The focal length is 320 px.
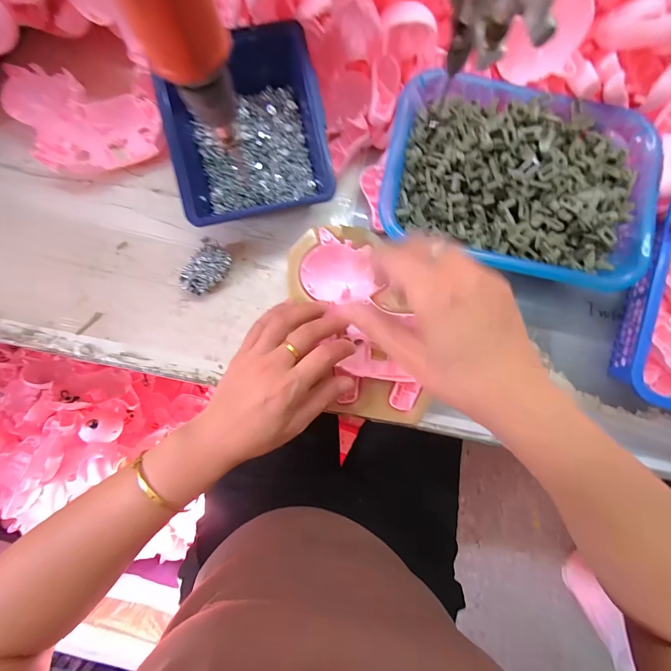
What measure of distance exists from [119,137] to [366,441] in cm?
49.2

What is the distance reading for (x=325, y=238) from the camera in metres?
0.296

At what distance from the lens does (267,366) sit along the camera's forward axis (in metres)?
0.242

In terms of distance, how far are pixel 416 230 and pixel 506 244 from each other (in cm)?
8.7

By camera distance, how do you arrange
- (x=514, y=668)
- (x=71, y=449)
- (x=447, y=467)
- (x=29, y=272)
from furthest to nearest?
(x=514, y=668)
(x=71, y=449)
(x=447, y=467)
(x=29, y=272)

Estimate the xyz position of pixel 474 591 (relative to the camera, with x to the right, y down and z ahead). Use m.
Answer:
(0.419, 0.772, 0.949)

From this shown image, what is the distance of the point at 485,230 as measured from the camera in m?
0.318

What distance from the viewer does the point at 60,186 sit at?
13.20 inches

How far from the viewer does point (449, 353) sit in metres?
0.177

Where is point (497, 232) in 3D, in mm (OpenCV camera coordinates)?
(158, -101, 308)

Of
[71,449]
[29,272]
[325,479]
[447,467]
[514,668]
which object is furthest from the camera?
[514,668]

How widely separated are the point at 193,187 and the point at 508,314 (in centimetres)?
29.4

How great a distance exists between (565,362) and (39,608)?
48.8 centimetres

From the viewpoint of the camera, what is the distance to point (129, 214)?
341mm

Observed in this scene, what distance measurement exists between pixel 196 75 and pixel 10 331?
35.6 cm

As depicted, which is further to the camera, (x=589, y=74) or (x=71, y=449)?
(x=71, y=449)

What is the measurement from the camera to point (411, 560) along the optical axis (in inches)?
15.09

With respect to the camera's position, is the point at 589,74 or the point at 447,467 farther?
the point at 447,467

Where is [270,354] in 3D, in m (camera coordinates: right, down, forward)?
(-0.050, 0.014, 0.245)

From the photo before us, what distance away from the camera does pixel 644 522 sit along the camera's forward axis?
189 mm

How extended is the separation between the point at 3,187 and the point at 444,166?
0.451m

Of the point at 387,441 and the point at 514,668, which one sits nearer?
the point at 387,441

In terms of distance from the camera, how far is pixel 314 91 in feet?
0.942
